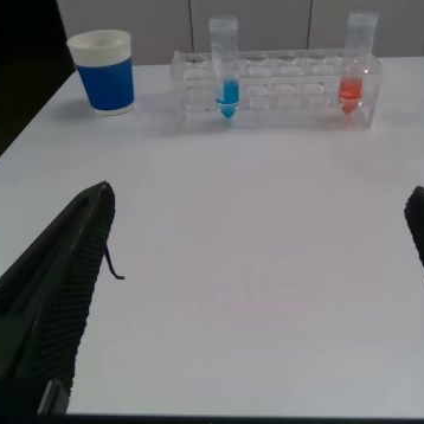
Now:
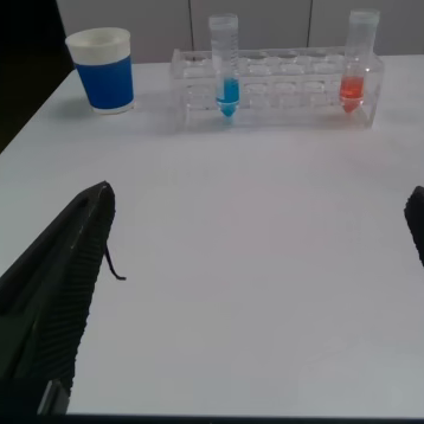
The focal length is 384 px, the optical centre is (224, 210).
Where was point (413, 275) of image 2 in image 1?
[412, 274]
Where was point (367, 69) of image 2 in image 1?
[366, 70]
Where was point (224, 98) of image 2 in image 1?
[224, 100]
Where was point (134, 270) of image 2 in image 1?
[133, 269]
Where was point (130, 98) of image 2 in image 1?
[131, 100]
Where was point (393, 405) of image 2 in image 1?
[391, 403]
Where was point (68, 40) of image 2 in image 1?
[69, 42]
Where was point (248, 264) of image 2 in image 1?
[247, 264]
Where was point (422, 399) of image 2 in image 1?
[419, 397]
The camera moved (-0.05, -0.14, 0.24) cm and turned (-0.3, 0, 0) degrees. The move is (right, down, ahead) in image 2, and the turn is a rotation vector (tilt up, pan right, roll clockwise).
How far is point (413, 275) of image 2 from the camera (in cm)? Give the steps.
Match in image 1: (412, 274)
Lens distortion: small
With the camera's turn undone = (412, 274) rotated by (0.3, 0, 0) degrees = (412, 272)
Shift in y = 272 - 275 = -3 px, too small to triangulate
Depth by eye: about 28.7 cm
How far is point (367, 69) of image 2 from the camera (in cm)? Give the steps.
Match in image 1: (366, 70)
Lens distortion: small
With the camera's turn undone = (366, 70) rotated by (0.3, 0, 0) degrees = (366, 68)
Shift in x = 366 - 367 = -1 px, too small to triangulate
Depth by eye: about 42.7 cm
